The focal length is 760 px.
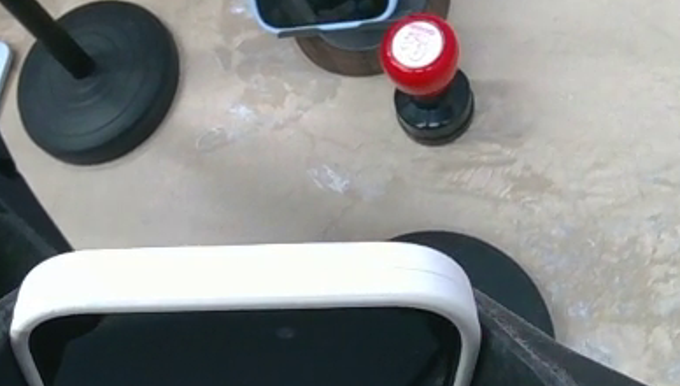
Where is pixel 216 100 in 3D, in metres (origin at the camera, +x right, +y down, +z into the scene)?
(-0.076, -0.056, 0.461)

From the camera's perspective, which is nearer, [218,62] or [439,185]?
[439,185]

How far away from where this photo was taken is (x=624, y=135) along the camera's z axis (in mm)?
398

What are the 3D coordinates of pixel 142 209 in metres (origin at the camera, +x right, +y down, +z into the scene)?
(-0.119, 0.010, 0.447)

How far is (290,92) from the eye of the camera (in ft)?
1.479

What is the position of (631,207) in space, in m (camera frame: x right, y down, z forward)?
(0.140, 0.008, 0.385)

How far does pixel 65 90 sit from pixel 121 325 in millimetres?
392

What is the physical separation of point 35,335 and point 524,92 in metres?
0.347

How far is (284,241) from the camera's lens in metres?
0.421

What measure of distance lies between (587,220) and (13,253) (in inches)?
10.86

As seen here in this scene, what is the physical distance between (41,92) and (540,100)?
0.301 meters

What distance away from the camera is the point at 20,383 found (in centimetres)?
11.6

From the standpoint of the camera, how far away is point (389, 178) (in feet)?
1.372

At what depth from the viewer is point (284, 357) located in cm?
11.7

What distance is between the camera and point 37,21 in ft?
1.360

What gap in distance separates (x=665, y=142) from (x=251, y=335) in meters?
0.330

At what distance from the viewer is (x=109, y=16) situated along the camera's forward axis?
480 mm

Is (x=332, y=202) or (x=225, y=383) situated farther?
(x=332, y=202)

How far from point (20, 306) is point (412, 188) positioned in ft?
1.032

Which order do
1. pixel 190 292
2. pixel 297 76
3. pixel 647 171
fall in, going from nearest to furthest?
pixel 190 292, pixel 647 171, pixel 297 76

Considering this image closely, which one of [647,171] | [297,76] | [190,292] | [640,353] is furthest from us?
[297,76]

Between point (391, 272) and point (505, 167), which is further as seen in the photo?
point (505, 167)

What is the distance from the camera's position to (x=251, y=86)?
1.503ft
